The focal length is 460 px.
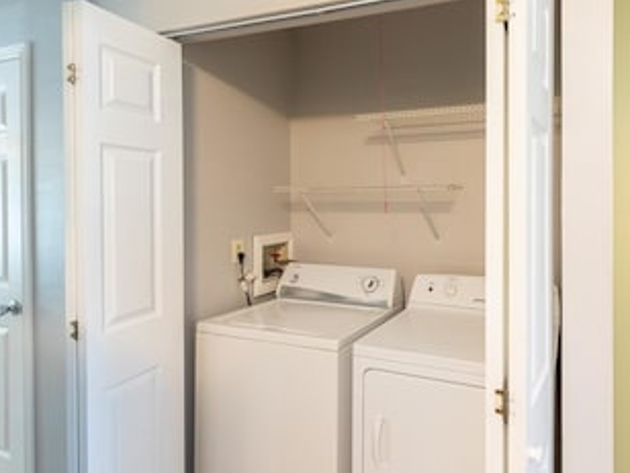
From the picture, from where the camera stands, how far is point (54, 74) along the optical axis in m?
2.27

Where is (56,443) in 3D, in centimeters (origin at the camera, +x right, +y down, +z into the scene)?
(-106, 88, 240)

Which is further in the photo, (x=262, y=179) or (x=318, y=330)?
(x=262, y=179)

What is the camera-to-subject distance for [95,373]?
5.38ft

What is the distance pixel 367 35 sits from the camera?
241cm

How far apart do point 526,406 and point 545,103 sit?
2.22 ft

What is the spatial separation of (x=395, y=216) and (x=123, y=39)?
1.36 meters

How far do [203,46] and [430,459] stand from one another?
1919 mm

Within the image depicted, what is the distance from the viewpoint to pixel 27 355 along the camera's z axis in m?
2.43

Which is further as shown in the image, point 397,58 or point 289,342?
point 397,58

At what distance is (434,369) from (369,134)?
1.34 meters

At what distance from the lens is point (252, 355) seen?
6.44 feet

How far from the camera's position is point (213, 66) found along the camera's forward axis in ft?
7.28

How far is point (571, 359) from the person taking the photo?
109cm

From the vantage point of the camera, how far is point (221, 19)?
5.60 ft

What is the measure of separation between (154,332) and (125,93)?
0.84m

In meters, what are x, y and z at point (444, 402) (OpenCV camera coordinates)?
(0.44, 0.53, 1.49)

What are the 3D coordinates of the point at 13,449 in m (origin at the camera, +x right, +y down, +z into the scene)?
(-1.31, 0.95, 2.58)

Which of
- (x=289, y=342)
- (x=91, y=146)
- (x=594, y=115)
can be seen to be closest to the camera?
(x=594, y=115)

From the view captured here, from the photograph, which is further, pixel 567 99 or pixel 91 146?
pixel 91 146

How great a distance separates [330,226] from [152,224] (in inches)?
39.5

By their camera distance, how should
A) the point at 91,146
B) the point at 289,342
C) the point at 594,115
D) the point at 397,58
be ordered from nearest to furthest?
the point at 594,115
the point at 91,146
the point at 289,342
the point at 397,58

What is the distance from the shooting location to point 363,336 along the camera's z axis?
1823 mm
